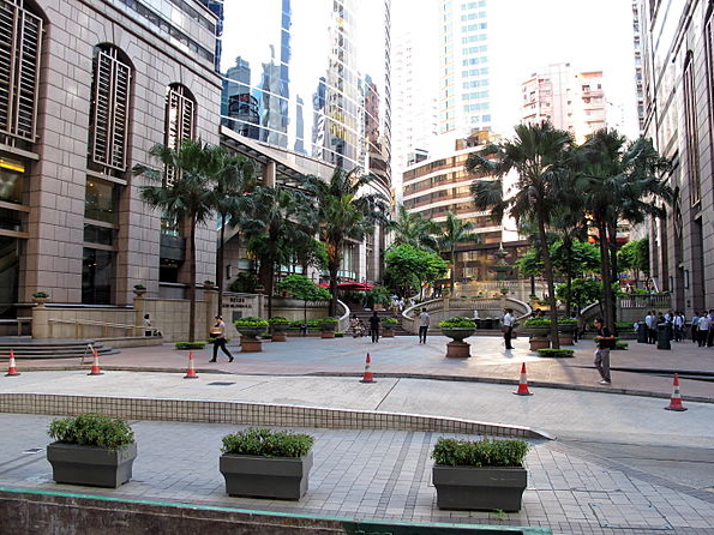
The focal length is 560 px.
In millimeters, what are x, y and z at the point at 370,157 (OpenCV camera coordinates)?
(1824, -15176, 76873)

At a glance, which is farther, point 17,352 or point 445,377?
point 17,352

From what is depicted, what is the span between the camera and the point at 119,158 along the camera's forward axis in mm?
33265

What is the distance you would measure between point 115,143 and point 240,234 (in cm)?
1388

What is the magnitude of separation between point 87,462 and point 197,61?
38793 millimetres

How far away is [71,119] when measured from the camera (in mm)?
29641

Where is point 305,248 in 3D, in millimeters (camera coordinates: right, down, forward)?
(-3737, -1348, 40285)

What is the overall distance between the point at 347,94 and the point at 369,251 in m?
20.9

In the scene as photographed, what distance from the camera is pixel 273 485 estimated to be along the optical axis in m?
5.33

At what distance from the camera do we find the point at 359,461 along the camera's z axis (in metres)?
7.09

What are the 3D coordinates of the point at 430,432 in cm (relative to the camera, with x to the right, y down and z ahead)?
(114, 258, 869)

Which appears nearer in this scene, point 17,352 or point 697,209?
point 17,352

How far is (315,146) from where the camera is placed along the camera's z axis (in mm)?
61630

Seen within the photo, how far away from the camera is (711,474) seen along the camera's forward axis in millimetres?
6593

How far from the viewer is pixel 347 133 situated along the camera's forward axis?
6869cm

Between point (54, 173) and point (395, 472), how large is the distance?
28176 mm

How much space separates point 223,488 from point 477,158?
19123 mm

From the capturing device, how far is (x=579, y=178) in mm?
23131

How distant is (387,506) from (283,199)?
33.1 metres

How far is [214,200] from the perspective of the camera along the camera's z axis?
85.2 ft

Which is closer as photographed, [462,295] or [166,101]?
[166,101]

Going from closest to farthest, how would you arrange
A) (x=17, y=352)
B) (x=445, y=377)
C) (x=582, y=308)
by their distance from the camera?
(x=445, y=377) → (x=17, y=352) → (x=582, y=308)

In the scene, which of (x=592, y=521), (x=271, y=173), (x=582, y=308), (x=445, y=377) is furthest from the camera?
(x=271, y=173)
